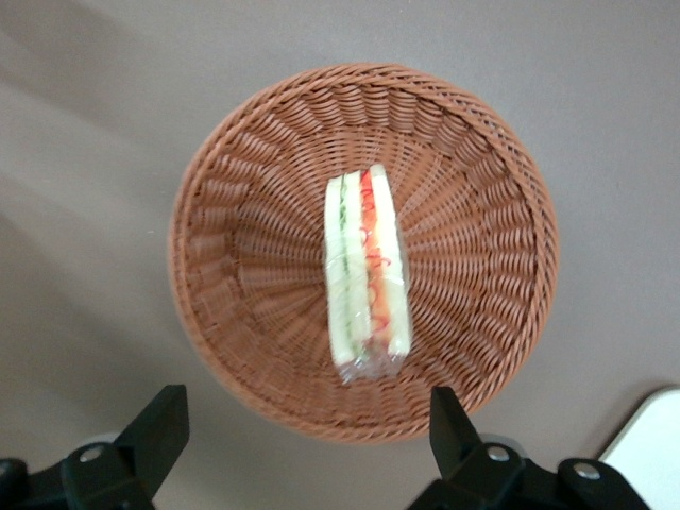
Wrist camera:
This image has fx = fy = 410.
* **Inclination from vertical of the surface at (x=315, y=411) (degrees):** 35
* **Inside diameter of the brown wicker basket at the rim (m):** 0.27
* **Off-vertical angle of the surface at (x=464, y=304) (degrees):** 85
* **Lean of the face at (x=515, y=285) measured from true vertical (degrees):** 25
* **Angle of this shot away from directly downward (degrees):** 12
